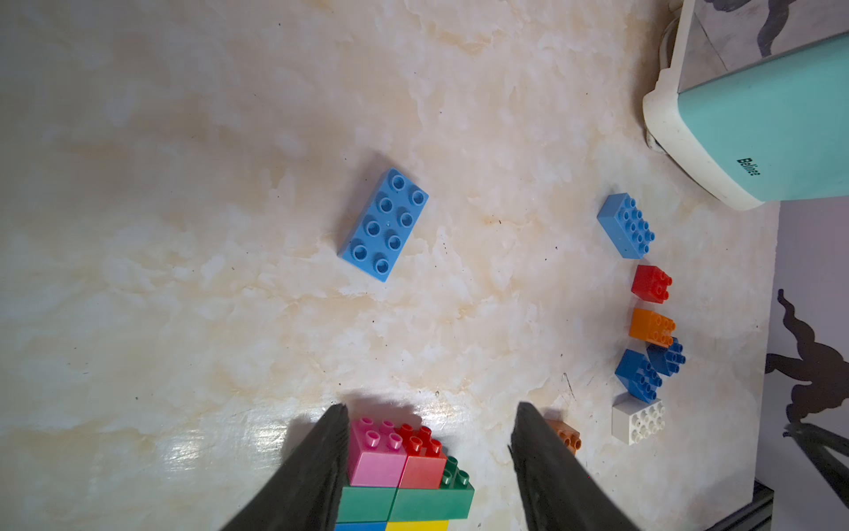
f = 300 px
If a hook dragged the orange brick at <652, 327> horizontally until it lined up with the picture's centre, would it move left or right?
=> Left.
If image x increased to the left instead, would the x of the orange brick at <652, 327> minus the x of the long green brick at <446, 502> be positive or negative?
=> Negative.
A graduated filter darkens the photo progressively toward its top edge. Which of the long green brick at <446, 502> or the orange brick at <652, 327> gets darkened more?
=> The orange brick.
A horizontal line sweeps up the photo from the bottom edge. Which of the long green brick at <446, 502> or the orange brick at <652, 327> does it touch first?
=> The long green brick.
